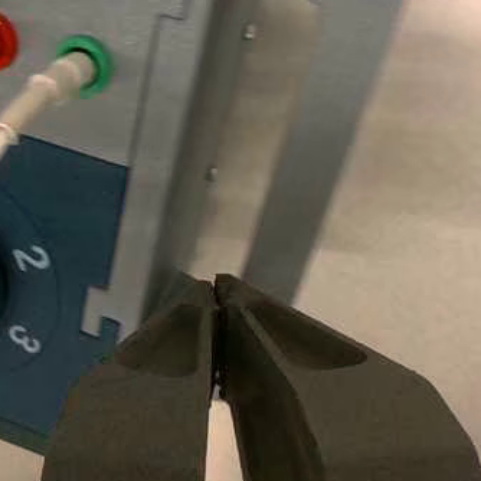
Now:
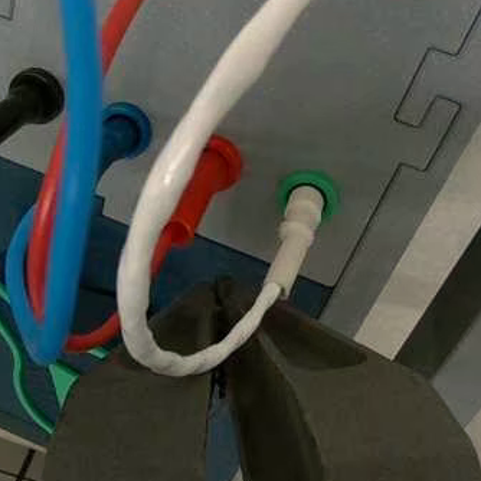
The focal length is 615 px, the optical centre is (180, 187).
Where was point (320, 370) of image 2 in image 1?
on the gripper
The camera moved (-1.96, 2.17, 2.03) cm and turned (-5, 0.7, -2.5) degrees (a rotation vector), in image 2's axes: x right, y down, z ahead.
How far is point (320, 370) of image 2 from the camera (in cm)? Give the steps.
Match in image 1: it moves with the camera, so can't triangulate
Estimated depth ≈ 8.8 cm
